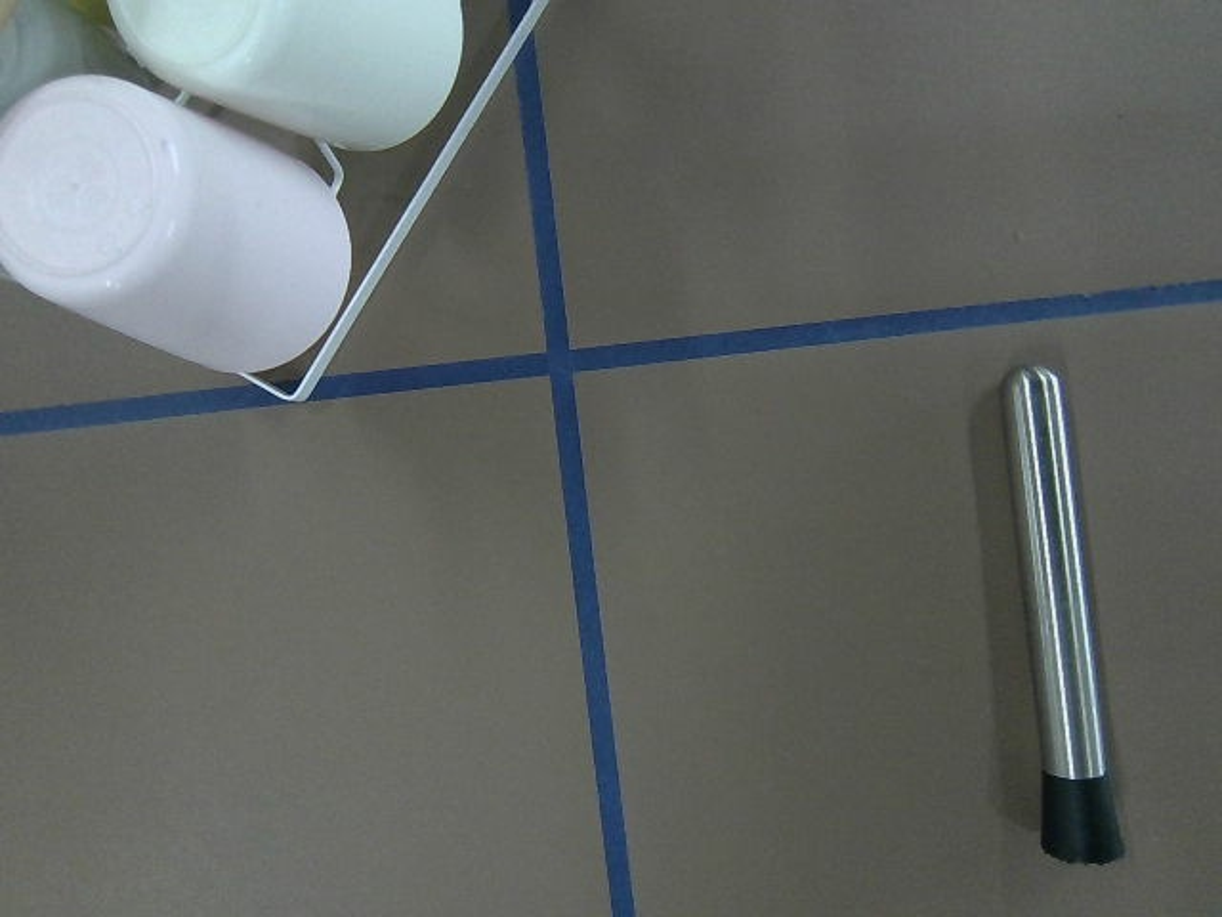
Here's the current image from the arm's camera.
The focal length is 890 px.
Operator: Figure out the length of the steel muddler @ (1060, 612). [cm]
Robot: The estimate for the length of the steel muddler @ (1060, 612) is 21.5 cm.
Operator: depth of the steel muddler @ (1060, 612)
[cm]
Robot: The camera is separated from the steel muddler @ (1060, 612) by 38.3 cm.
